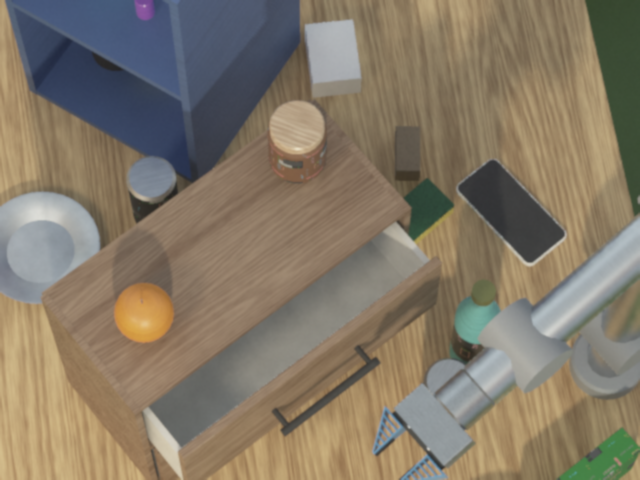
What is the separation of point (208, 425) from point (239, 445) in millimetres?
64

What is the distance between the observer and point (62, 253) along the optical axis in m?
2.972

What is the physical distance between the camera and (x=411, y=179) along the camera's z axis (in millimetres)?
3014

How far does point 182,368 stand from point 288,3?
61.2 centimetres

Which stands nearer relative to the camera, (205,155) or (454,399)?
(454,399)

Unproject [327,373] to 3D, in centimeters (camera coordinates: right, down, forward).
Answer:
(0.9, 16.5, 267.7)

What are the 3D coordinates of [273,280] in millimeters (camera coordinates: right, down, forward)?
(-56, 49, 2615)

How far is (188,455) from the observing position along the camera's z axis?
2.545m

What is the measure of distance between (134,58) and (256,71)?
240 millimetres

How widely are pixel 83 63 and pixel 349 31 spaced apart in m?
0.380

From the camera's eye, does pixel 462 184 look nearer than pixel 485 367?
No

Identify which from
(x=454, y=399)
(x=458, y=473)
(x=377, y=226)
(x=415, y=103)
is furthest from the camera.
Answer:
(x=415, y=103)

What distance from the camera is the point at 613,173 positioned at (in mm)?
3024

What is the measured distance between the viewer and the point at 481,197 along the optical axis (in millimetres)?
3001

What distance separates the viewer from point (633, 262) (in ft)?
8.043

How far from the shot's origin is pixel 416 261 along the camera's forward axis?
2.689m

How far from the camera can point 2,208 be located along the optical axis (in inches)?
117.39
